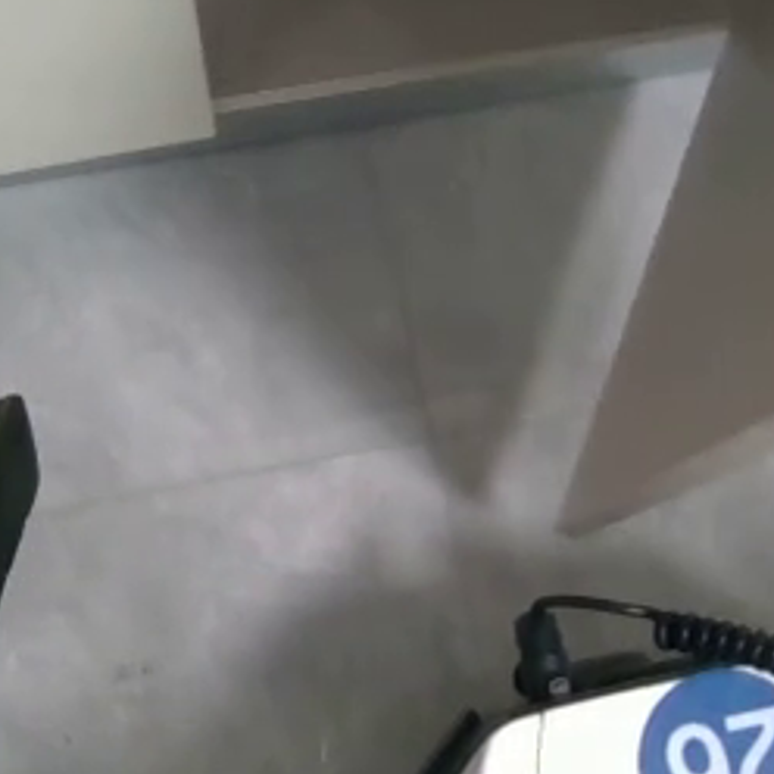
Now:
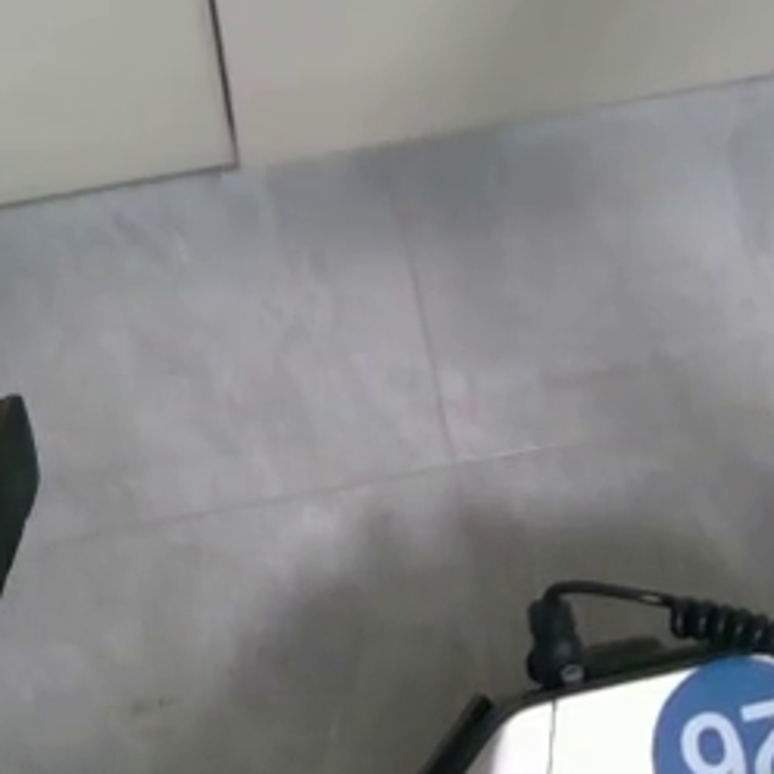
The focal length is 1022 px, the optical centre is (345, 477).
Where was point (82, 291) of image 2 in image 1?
[69, 270]
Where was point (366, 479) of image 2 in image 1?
[348, 451]
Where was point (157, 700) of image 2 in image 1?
[143, 669]
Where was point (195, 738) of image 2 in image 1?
[180, 706]
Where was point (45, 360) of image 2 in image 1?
[32, 336]
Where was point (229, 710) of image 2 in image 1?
[214, 678]
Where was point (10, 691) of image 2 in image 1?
out of view
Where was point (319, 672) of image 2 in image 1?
[303, 641]
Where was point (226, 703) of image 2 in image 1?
[211, 672]
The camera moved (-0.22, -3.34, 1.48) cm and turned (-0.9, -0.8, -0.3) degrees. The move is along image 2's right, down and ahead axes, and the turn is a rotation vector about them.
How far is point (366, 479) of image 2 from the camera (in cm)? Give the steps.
In image 1: (348, 451)
Lens distortion: small
Without the rotation = (348, 451) rotated by (0.9, 0.8, 0.3) degrees = (362, 435)
Parallax in y = 435 - 479 = -44 px
Pixels from centre = 435 - 477 = -42 px
Depth = (focal length * move down - pixels from centre * move ahead) / parallax = (1022 * (-3.34) - (-42) * 1.48) / (-44) = (-3413.48 - (-62.16)) / (-44) = -3351.32 / (-44) = 76.2 cm
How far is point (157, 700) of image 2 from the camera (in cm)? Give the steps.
In image 1: (143, 669)
Lens distortion: small
Without the rotation = (143, 669) rotated by (0.9, 0.8, 0.3) degrees = (157, 651)
Parallax in y = 651 - 700 = -49 px
Pixels from centre = 651 - 477 = 174 px
Depth = (focal length * move down - pixels from centre * move ahead) / parallax = (1022 * (-3.34) - 174 * 1.48) / (-49) = (-3413.48 - 257.52) / (-49) = -3671 / (-49) = 74.9 cm
